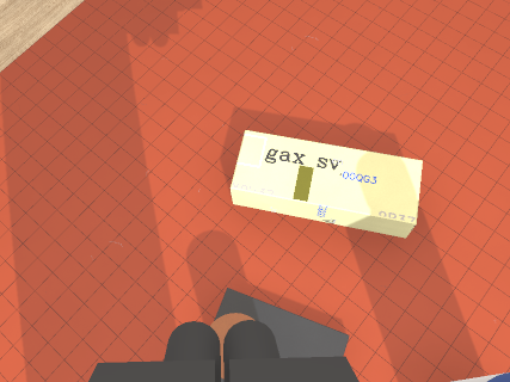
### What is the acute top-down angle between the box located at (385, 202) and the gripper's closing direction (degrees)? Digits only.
15

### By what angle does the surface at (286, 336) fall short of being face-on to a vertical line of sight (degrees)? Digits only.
0

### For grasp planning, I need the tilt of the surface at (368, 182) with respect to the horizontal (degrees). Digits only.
0

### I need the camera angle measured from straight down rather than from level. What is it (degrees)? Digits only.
22

